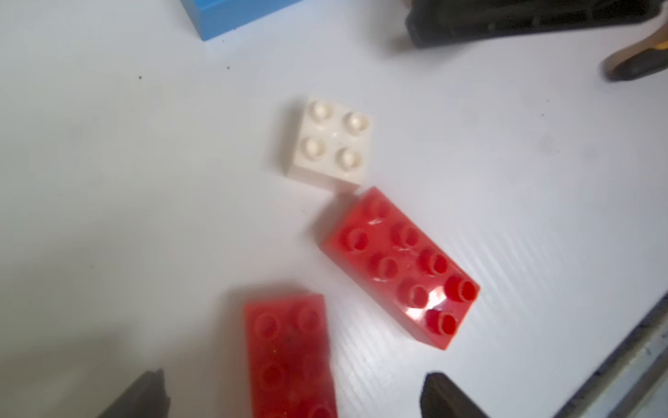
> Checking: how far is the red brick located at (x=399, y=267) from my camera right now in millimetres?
129 millimetres
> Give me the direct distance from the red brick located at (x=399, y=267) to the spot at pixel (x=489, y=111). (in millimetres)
110 millimetres
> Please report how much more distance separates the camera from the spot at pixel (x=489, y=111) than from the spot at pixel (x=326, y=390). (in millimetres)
73 millimetres
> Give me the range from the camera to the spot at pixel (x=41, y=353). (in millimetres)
104 millimetres
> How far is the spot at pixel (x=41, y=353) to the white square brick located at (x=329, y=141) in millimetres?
137 millimetres
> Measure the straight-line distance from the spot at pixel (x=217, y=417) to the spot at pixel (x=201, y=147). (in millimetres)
107 millimetres
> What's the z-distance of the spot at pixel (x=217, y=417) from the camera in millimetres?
120 millimetres
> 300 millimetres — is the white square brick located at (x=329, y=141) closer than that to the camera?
yes
